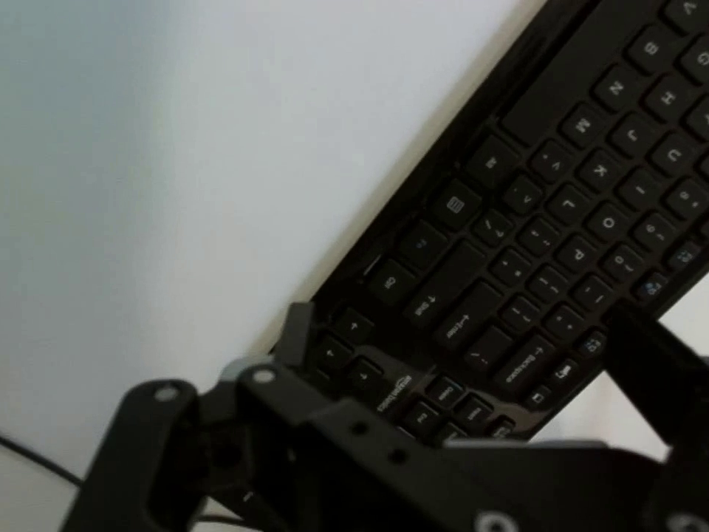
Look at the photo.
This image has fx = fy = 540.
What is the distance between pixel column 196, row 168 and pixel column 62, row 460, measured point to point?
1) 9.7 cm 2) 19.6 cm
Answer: 2
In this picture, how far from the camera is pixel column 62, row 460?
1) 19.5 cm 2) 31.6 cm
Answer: 2
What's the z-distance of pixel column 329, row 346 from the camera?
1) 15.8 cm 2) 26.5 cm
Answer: 2
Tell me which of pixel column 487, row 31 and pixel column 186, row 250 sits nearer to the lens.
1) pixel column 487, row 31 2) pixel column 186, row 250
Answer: 1
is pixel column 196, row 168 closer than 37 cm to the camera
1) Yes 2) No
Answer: 1
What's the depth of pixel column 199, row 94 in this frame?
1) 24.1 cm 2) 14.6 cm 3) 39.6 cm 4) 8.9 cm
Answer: 1
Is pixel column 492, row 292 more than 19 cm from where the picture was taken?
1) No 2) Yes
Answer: 2
